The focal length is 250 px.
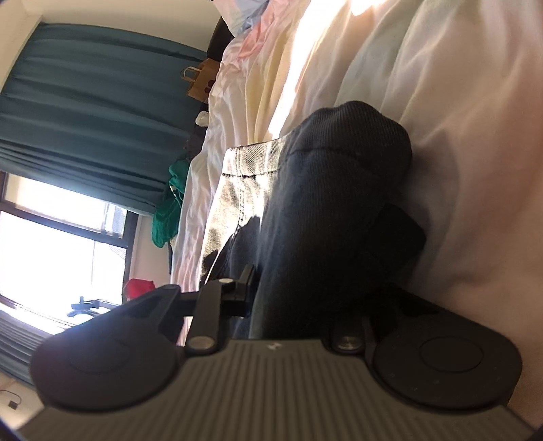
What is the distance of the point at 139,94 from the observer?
1.441 m

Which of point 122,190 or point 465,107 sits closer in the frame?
point 465,107

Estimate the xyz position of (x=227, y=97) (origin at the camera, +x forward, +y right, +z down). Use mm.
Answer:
(510, -105, -248)

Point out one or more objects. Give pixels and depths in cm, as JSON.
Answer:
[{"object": "bed cover", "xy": [458, 136], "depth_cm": 6.5}]

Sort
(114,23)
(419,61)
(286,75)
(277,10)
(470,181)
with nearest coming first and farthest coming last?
1. (470,181)
2. (419,61)
3. (286,75)
4. (277,10)
5. (114,23)

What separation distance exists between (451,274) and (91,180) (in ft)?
5.839

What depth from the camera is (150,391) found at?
37 millimetres

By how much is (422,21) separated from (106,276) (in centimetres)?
217.1

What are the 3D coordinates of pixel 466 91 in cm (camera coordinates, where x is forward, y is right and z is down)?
(6.4, 6.9, -4.3)

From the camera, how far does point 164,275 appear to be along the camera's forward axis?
5.274ft

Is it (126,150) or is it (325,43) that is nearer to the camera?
(325,43)

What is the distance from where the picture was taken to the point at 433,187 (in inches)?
3.08

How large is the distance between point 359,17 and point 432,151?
0.512 feet

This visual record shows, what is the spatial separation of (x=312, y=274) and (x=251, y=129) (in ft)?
0.963

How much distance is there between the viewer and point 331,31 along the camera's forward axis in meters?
0.190

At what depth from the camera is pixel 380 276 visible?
71mm

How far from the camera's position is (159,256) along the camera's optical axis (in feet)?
5.271

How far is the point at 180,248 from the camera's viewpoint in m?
0.545
